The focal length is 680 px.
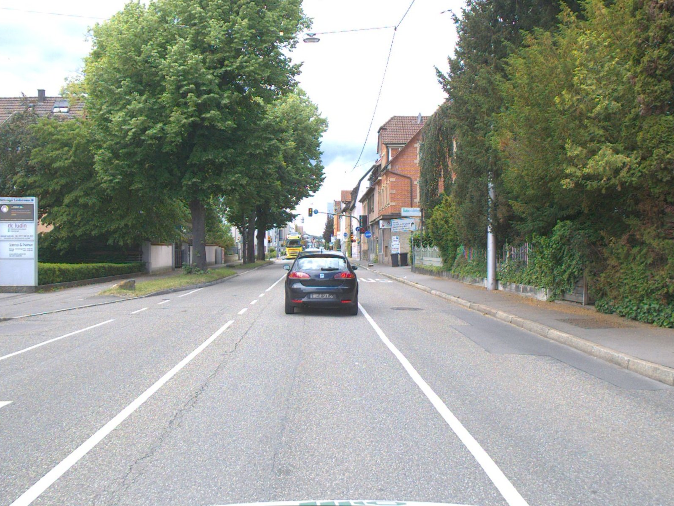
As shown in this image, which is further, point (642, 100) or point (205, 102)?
point (205, 102)

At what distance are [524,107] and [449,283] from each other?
15931 millimetres

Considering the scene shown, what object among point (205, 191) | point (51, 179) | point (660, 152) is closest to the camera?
point (660, 152)

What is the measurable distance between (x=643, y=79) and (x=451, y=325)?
5782 mm

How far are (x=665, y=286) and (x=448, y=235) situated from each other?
18.5 meters

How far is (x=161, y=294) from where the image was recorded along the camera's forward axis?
81.8 ft

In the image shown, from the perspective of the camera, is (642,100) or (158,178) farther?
(158,178)

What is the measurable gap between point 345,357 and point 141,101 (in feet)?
76.8

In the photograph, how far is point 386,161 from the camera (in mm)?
58696

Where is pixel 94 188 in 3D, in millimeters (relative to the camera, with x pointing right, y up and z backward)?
(-12903, 3248, -35735)

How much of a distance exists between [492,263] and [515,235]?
3.93 feet

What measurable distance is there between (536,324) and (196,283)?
1893 centimetres

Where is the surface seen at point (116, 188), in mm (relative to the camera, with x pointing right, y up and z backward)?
(-10624, 2940, -32457)

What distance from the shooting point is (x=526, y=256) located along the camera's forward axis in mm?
20738

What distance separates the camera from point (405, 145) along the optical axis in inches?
2304

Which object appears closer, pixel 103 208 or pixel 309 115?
pixel 103 208

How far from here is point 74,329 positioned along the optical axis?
14503 millimetres

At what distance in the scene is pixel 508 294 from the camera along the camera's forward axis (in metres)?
20.8

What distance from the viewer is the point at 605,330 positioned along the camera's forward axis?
11750 mm

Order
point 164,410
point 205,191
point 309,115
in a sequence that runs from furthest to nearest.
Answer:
1. point 309,115
2. point 205,191
3. point 164,410

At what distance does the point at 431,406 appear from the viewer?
680 cm

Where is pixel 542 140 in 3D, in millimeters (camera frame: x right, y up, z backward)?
(3684, 1927, -12288)

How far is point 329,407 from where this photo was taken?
681cm
